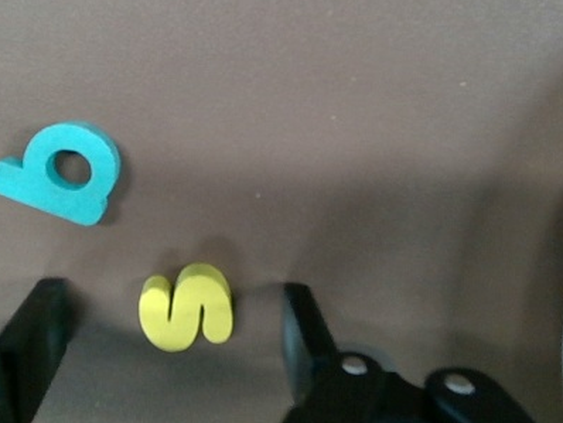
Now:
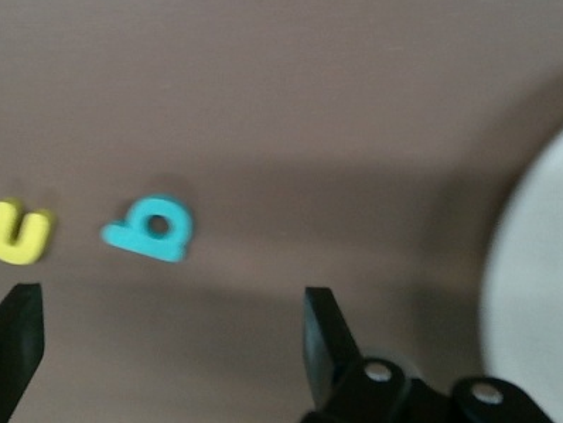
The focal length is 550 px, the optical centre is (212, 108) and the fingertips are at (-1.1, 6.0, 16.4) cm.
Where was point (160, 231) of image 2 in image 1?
[74, 177]
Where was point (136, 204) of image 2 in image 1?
[40, 134]
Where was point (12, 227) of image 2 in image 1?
out of view
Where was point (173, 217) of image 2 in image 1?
[95, 156]
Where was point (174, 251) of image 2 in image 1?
[93, 209]
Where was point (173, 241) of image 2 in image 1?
[92, 193]
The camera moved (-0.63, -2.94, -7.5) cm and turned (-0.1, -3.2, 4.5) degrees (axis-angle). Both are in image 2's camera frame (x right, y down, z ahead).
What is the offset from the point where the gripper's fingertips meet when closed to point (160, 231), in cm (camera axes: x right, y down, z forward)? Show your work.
Match in image 1: (74, 177)
Lens distortion: small
Without the rotation = (74, 177) rotated by (0.1, 3.2, -4.5) degrees = (112, 184)
Disparity in x = 112 - 160 = -48 px
Pixels from centre = 112 - 212 = -100 px
Depth = (focal length * move right - pixels from centre * move ahead) / disparity = (550 * (-0.63) - (-100) * (-7.5)) / (-48) = (-346.5 - 750) / (-48) = -1096.5 / (-48) = 22.8 cm
Right of the camera = (x - centre x) * depth / focal length = (160 - 212) * 22.8 / 550 = -2.2 cm
Down from the camera = (y - centre y) * depth / focal length = (231 - 108) * 22.8 / 550 = 5.1 cm
From the fingertips = (right, down, depth) - fingertips = (-2.2, 5.1, 22.8) - (-1.1, 6.0, 16.4) = (-1.1, -0.9, 6.4) cm
If I closed now, would that point be between the fingertips? no
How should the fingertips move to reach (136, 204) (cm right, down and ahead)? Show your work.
Match in image 1: (40, 134)
Lens distortion: small
Without the rotation = (40, 134) rotated by (0.1, 3.2, -4.5) degrees = (76, 145)
Disparity in x = 76 - 136 = -60 px
Pixels from centre = 76 - 212 = -136 px
Depth = (focal length * move right - pixels from centre * move ahead) / disparity = (550 * (-0.63) - (-136) * (-7.5)) / (-60) = (-346.5 - 1020) / (-60) = -1366.5 / (-60) = 22.8 cm
Right of the camera = (x - centre x) * depth / focal length = (136 - 212) * 22.8 / 550 = -3.2 cm
Down from the camera = (y - centre y) * depth / focal length = (204 - 108) * 22.8 / 550 = 4.0 cm
From the fingertips = (right, down, depth) - fingertips = (-3.2, 4.0, 22.8) - (-1.1, 6.0, 16.4) = (-2.1, -2.0, 6.4) cm
If I closed now, would that point be between the fingertips? no
